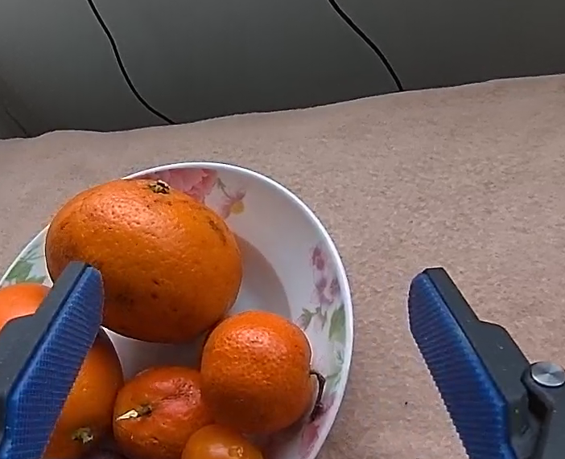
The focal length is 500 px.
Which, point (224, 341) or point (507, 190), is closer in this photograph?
point (224, 341)

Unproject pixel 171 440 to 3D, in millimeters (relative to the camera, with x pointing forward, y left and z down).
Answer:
(148, 34, 70)

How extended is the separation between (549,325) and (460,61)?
0.276m

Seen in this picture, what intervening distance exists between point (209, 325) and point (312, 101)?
12.14 inches

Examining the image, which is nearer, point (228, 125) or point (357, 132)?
point (357, 132)

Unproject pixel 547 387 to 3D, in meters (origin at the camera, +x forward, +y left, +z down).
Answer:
(0.076, -0.046, 0.029)

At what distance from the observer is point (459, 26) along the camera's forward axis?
1.130 ft

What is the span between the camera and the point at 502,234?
18.6 centimetres

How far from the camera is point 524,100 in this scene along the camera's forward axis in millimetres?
219

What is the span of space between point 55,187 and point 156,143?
79mm

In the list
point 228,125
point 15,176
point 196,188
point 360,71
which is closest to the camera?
point 196,188

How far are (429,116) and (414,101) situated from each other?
0.61 inches

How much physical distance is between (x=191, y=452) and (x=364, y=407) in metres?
0.064

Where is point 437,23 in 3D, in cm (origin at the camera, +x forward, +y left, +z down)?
(34.7, -12.3, -15.5)

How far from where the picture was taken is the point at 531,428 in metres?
0.071

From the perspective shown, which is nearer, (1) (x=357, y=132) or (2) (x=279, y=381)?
(2) (x=279, y=381)

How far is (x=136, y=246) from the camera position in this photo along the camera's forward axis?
15.4cm

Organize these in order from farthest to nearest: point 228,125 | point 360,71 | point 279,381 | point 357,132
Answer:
1. point 360,71
2. point 228,125
3. point 357,132
4. point 279,381

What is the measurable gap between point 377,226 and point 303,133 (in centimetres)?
7.6

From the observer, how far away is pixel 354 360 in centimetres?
18.0

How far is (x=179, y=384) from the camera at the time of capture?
0.527 ft

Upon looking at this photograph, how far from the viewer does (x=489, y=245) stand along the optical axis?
186 millimetres

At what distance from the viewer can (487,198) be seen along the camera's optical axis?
0.198 meters
